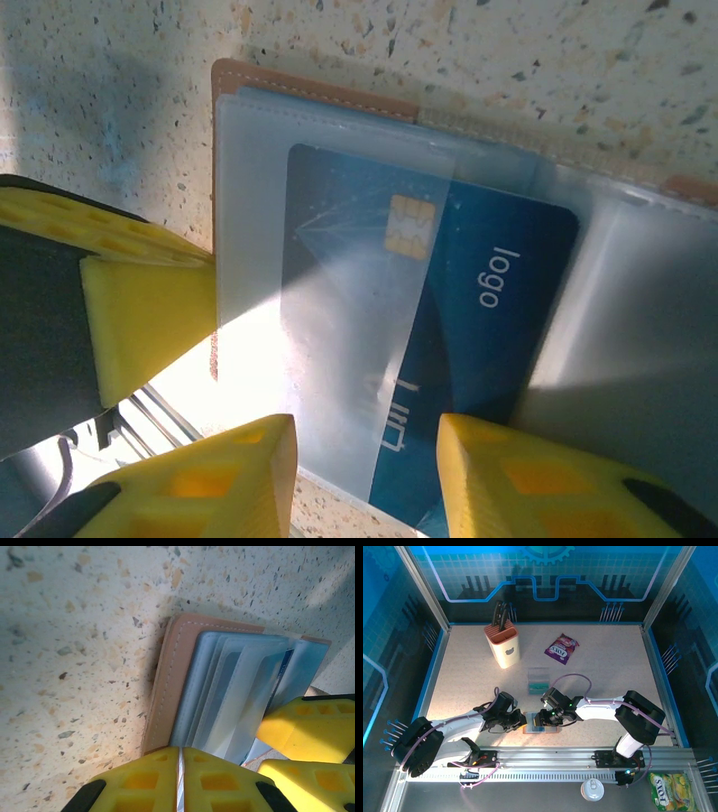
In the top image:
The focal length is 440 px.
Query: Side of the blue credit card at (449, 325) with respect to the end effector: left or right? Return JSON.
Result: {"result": "right"}
